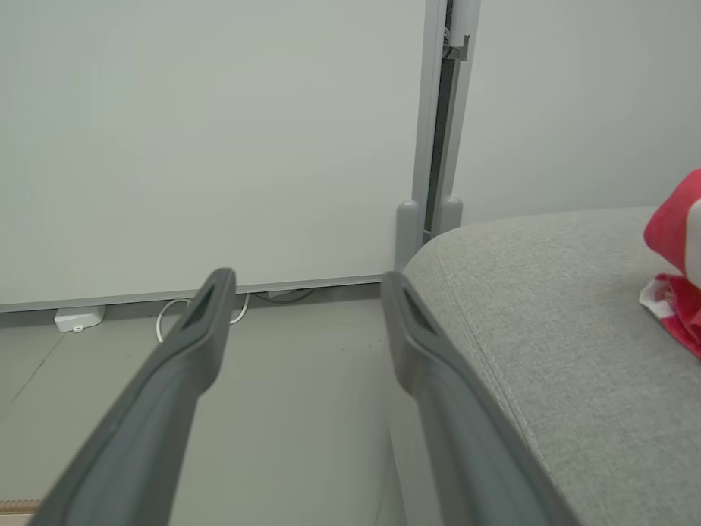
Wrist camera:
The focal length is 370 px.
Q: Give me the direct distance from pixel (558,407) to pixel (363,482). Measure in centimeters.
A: Looks like 38.2 cm.
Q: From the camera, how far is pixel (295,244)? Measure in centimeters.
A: Its depth is about 71.3 cm.
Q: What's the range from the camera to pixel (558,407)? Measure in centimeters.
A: Looks like 21.7 cm.
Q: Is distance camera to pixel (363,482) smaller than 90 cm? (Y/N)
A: Y
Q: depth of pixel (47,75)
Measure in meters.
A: Roughly 0.498 m from the viewpoint.
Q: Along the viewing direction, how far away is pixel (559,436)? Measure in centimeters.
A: It's 20.6 cm away.
